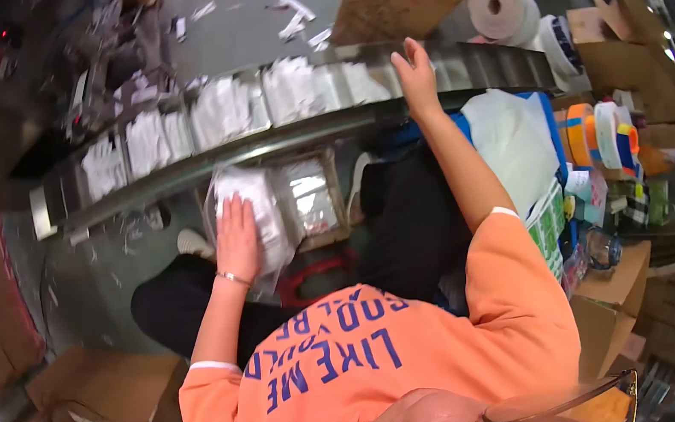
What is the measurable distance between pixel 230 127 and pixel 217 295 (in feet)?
0.933

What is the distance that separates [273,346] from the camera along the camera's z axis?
32.0cm

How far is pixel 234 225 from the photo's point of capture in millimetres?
403

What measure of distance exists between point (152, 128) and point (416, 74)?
17.87 inches

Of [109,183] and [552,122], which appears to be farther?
[552,122]

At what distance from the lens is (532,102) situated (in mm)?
496

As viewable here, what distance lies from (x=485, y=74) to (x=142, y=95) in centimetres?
100.0

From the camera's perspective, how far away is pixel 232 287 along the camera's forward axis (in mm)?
352

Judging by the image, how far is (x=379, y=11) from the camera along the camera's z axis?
1.804 ft

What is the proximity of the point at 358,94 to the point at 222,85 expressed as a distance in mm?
286

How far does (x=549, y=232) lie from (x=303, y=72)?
0.678 m

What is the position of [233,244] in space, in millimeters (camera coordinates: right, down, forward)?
(-160, 52, 385)

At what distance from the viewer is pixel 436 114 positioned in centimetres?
32.8

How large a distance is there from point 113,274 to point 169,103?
72.1cm

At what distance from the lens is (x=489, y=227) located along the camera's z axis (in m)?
0.299

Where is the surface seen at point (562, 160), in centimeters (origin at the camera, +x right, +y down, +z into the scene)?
(65.5, -15.2, 54.5)

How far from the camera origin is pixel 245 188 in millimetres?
449

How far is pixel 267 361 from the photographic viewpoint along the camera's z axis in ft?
0.965

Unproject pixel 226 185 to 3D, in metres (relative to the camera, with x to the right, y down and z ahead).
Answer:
(-0.200, -0.046, 0.446)

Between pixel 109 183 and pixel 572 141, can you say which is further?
pixel 572 141
